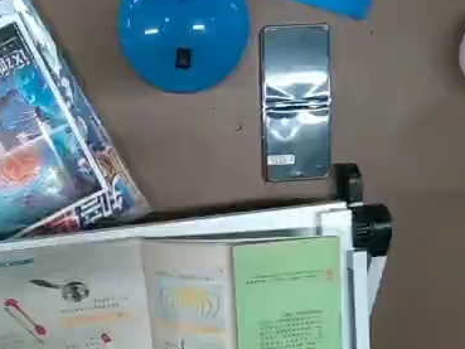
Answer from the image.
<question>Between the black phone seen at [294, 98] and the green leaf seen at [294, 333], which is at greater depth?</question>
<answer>The black phone</answer>
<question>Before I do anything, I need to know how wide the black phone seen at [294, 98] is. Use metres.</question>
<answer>0.077 metres</answer>
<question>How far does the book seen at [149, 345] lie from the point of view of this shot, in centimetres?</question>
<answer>45.4 centimetres</answer>
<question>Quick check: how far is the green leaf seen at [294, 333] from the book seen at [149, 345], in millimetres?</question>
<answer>136 millimetres</answer>
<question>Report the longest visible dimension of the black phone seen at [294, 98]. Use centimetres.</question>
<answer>17.0 centimetres</answer>
